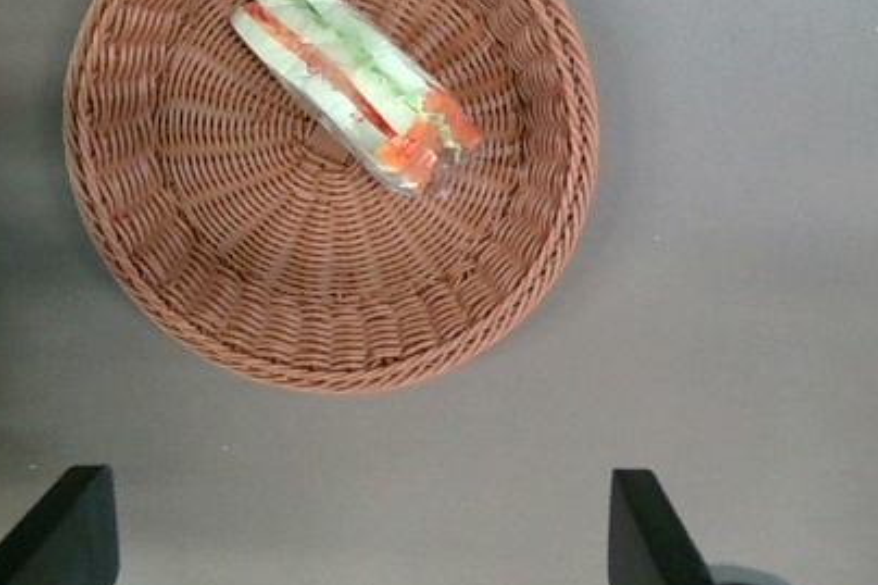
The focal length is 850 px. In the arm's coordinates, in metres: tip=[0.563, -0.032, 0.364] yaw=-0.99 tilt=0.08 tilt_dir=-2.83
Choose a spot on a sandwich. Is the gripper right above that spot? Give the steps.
Sandwich: pixel (355, 79)
Where the gripper would land: (414, 195)
Error right in the picture ≈ -0.027 m
Error up in the picture ≈ 0.056 m
Picture right, in the arm's axes = (cos(yaw), sin(yaw)) = (cos(-0.99), sin(-0.99)) = (0.549, -0.836)
Picture up, in the arm's axes = (-sin(yaw), cos(yaw)) = (0.836, 0.549)
Move = error right × picture right + error up × picture up = -0.027 × (0.549, -0.836) + 0.056 × (0.836, 0.549) = (0.032, 0.053) m
Target = tip + move = (0.563, -0.032) + (0.032, 0.053) = (0.595, 0.021) m
Distance to move = √(0.032² + 0.053²) = 0.062 m
Lined up (within 0.02 m)? 0.062 ≥ 0.02, so no
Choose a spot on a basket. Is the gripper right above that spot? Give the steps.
Basket: pixel (166, 225)
Where the gripper would land: (414, 195)
Error right in the picture ≈ -0.153 m
Error up in the picture ≈ -0.037 m
Picture right, in the arm's axes = (cos(yaw), sin(yaw)) = (cos(-0.99), sin(-0.99)) = (0.549, -0.836)
Picture up, in the arm's axes = (-sin(yaw), cos(yaw)) = (0.836, 0.549)
Move = error right × picture right + error up × picture up = -0.153 × (0.549, -0.836) + (-0.037) × (0.836, 0.549) = (-0.115, 0.108) m
Target = tip + move = (0.563, -0.032) + (-0.115, 0.108) = (0.448, 0.076) m
Distance to move = √((-0.115)² + 0.108²) = 0.158 m
Lined up (within 0.02 m)? 0.158 ≥ 0.02, so no
